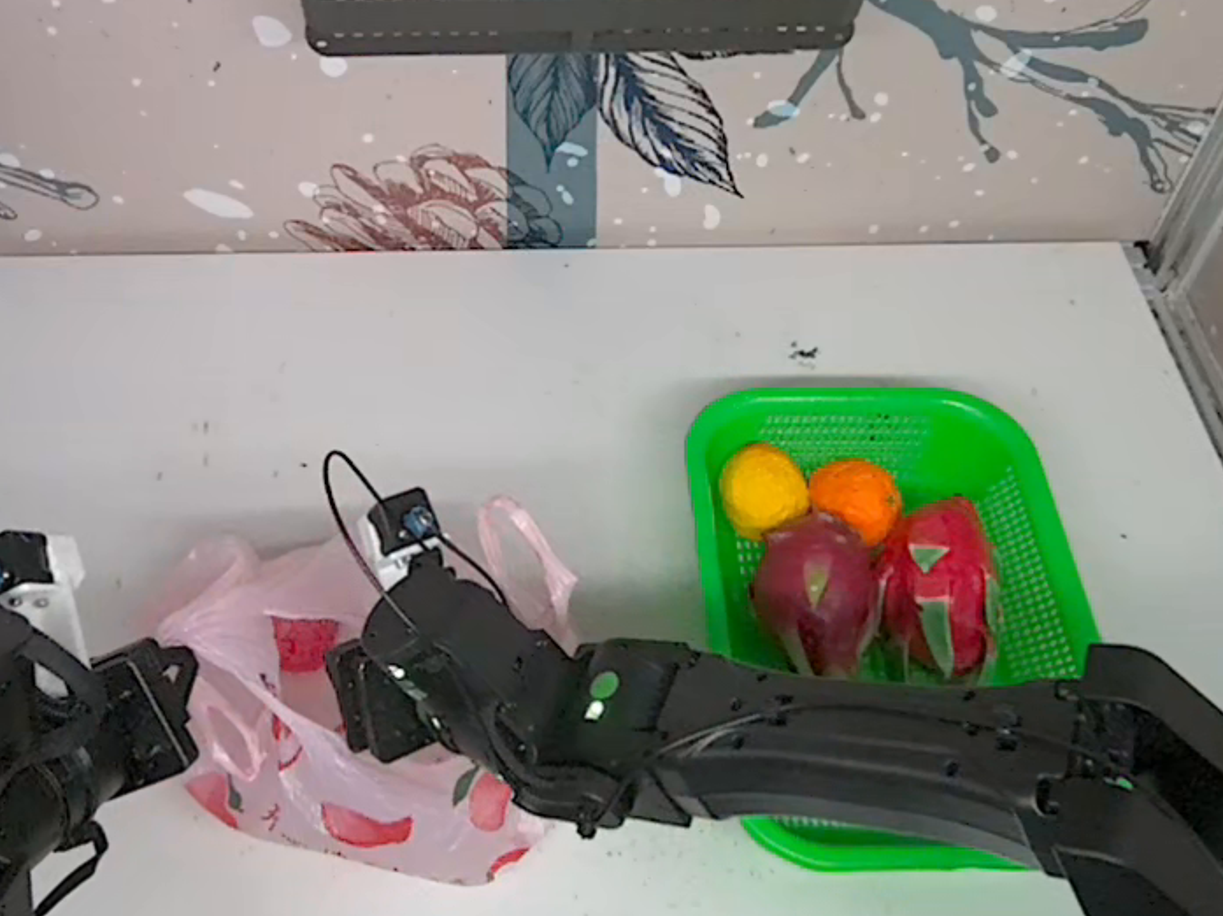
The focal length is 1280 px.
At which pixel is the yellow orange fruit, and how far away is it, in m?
(764, 492), 0.990 m
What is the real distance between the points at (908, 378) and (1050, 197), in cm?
25.1
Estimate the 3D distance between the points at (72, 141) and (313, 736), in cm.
67.8
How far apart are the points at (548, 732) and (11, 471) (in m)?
0.654
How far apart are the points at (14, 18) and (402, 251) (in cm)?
41.5
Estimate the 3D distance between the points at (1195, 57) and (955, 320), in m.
0.306
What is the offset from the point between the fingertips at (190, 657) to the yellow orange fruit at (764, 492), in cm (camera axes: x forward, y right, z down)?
24.3, 38.7, -7.3
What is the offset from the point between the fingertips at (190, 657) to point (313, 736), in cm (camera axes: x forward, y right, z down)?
0.0, 7.2, 4.6
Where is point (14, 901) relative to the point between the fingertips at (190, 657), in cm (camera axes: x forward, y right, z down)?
-22.2, -1.8, 5.1
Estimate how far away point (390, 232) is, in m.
1.279
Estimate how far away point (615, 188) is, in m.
1.242
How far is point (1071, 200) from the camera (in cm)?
123.9
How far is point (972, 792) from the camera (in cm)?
49.1
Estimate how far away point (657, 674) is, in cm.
60.8
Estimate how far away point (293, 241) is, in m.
1.284
